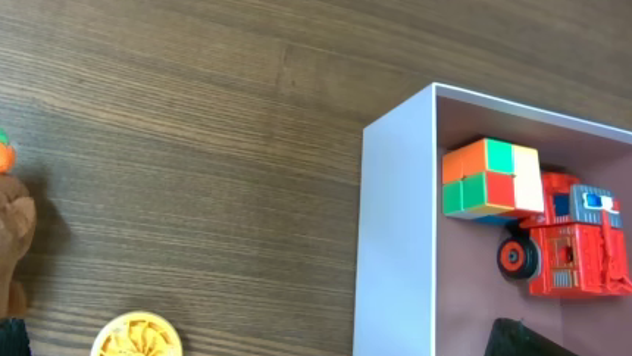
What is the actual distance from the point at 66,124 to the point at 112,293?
0.12 m

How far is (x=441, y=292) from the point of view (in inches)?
14.82

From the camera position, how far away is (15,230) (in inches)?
8.85

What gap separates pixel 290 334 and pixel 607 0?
0.49 m

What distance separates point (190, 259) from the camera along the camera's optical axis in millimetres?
309

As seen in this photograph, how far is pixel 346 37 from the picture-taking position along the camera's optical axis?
0.40 m

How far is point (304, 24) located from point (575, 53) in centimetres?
28.7

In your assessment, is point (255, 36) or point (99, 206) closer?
point (99, 206)

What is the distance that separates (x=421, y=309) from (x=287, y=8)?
0.25m

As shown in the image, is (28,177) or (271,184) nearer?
(28,177)

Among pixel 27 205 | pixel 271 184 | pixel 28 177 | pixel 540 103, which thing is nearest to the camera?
pixel 27 205

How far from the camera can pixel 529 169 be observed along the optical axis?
14.46 inches

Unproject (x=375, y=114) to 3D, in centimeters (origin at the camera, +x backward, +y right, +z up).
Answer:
(-39.2, 4.6, 5.2)

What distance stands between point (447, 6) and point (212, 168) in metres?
0.27

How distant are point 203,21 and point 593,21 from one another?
0.41 meters

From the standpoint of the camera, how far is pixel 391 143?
336mm

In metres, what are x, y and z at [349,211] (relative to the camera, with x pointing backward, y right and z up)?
(-0.363, 0.023, -0.025)

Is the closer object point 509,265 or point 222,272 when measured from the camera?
point 222,272

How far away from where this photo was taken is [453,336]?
37.1 centimetres

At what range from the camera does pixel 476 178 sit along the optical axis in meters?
0.36

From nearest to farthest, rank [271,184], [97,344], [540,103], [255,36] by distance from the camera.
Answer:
[97,344], [271,184], [255,36], [540,103]

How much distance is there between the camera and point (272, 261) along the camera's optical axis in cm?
33.1

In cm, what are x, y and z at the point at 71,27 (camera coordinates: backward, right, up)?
(-31.4, -17.1, 10.5)
